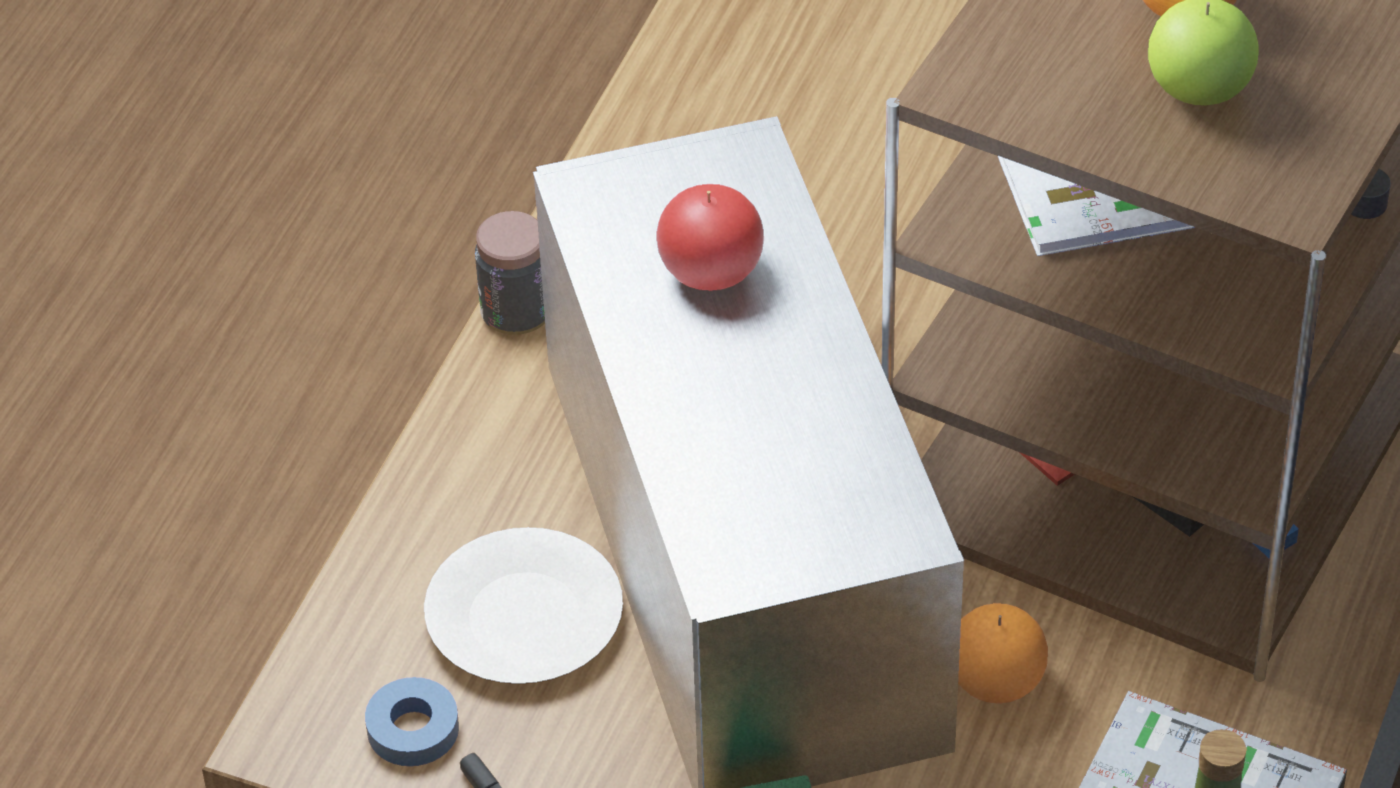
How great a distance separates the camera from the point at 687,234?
9.343 ft

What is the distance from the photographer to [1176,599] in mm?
2959

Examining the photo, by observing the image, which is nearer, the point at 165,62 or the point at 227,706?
the point at 227,706

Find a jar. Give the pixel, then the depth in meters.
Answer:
(510, 273), 3.121 meters

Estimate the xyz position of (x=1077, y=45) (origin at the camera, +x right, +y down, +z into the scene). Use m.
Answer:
(0.267, -0.247, 2.724)

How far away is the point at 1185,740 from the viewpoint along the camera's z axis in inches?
110.71

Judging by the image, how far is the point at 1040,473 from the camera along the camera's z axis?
3047mm

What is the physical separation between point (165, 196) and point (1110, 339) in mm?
1668

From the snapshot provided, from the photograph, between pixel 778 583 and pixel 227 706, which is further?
pixel 227 706

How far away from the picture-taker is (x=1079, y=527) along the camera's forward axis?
9.873ft

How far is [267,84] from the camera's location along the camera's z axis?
4272 millimetres

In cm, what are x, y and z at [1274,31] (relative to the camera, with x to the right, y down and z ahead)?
(40.7, -25.7, 272.9)

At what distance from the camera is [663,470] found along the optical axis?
2.780m

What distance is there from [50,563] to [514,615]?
979 millimetres

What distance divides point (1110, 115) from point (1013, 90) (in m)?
0.071

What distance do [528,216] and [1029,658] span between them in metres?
0.581

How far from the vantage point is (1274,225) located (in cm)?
260.1

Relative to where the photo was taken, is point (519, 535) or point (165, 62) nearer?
point (519, 535)
